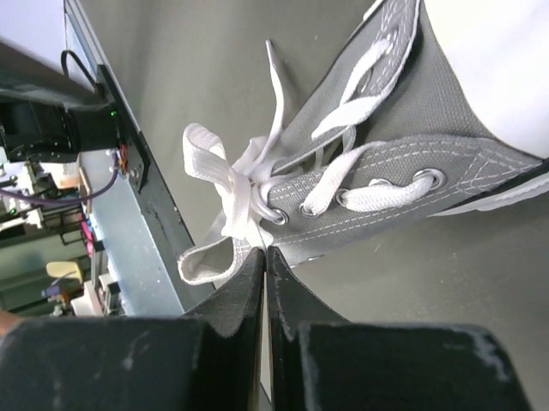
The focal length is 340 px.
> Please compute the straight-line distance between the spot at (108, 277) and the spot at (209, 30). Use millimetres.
Around 791 mm
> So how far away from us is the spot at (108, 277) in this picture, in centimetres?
Around 87.7 cm
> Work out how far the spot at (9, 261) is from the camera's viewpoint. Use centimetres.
Around 370.1 cm
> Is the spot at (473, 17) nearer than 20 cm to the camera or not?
Yes
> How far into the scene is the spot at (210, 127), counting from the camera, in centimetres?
Around 30.4 cm
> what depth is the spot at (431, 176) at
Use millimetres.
Around 106 mm
